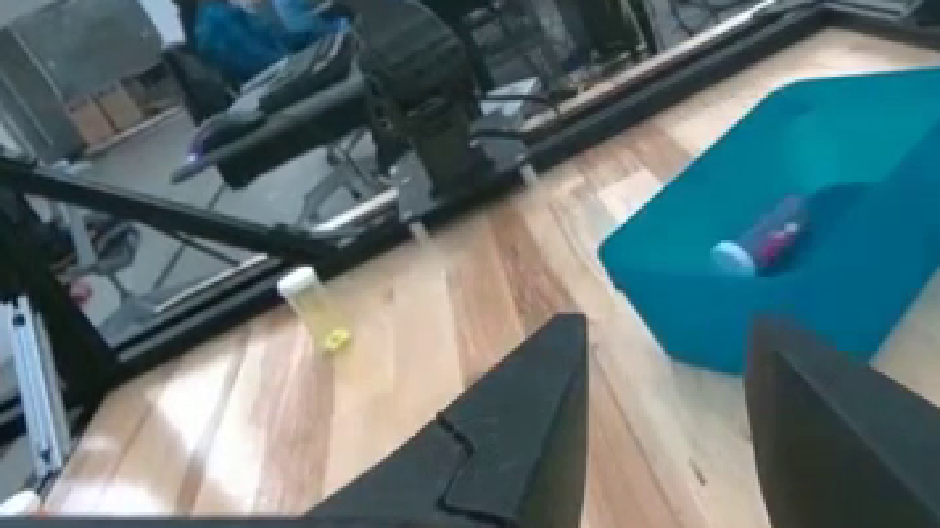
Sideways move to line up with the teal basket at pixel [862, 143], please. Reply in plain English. 14.5 cm right, roughly.
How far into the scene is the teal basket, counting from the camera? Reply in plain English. It's roughly 48.6 cm from the lens.
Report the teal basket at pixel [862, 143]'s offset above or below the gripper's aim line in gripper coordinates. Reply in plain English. You'd move 8.7 cm down.
